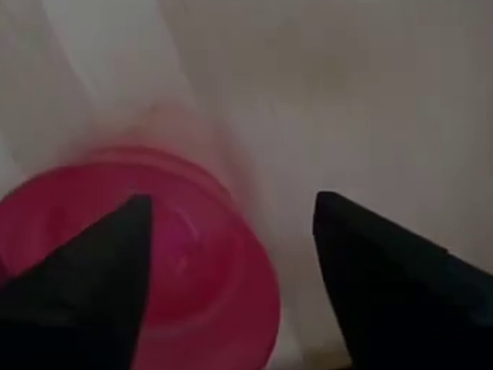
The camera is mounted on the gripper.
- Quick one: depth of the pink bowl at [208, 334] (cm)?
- About 19.8 centimeters
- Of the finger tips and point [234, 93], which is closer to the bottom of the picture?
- The finger tips
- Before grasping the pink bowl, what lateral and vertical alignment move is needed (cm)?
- Left: 0.3 centimeters, down: 9.6 centimeters
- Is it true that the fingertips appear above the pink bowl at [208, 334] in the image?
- Yes
